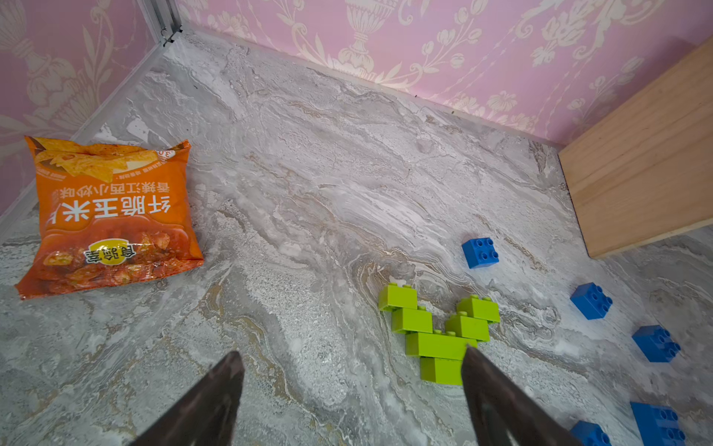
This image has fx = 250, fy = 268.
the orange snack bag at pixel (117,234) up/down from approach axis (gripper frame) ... 0.020 meters down.
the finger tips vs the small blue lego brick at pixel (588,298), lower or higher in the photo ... Lower.
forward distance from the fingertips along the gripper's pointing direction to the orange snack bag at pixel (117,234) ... 0.124 meters.
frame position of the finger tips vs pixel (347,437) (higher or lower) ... Higher.
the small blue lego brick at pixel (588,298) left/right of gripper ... Right.
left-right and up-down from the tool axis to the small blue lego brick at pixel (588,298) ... 0.304 meters right, then 0.145 meters down.
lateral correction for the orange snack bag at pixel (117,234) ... Left.
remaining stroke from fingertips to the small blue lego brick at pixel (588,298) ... 0.183 meters.
